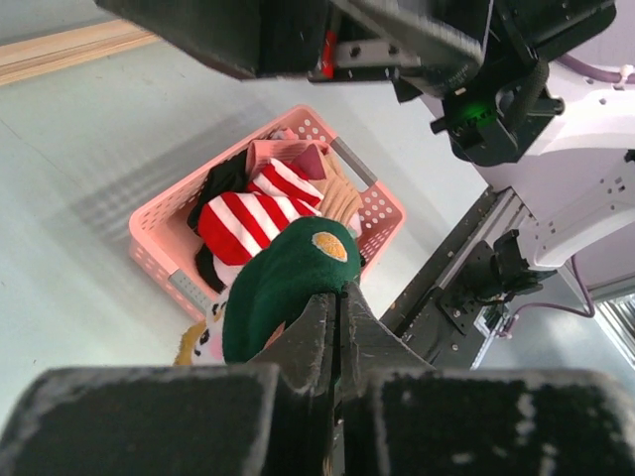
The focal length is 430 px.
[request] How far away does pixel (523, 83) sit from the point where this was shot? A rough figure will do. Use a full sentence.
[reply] The depth of pixel (523, 83) is 0.26 m.
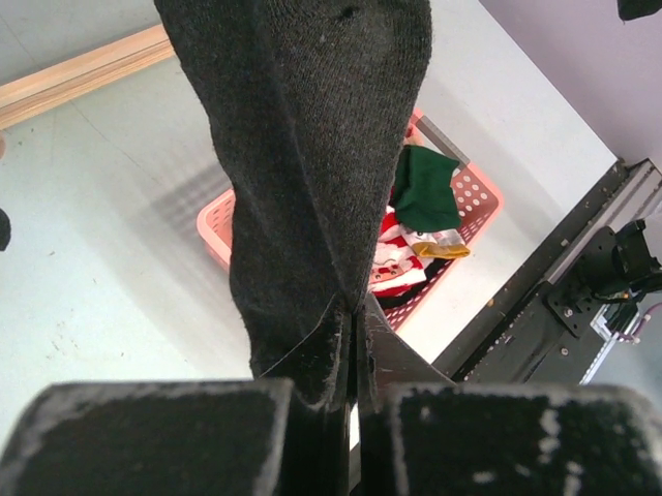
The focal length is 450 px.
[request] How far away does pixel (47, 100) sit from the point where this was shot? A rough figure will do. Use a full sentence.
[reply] The depth of pixel (47, 100) is 0.47 m.
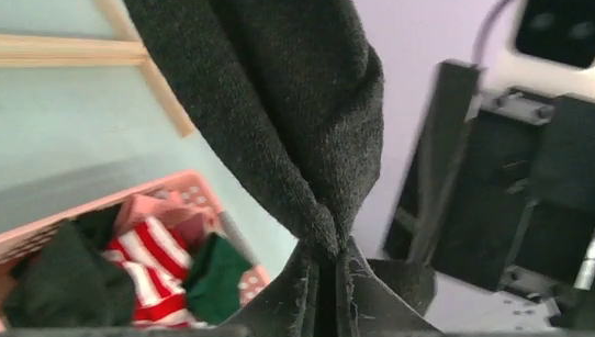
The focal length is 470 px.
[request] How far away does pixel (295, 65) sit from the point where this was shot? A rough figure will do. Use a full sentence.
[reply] The depth of pixel (295, 65) is 0.12 m.
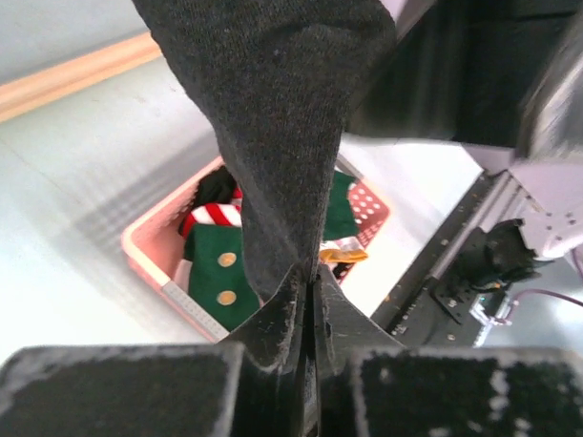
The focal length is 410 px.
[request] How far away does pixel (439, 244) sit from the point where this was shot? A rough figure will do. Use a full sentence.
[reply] The depth of pixel (439, 244) is 0.70 m.
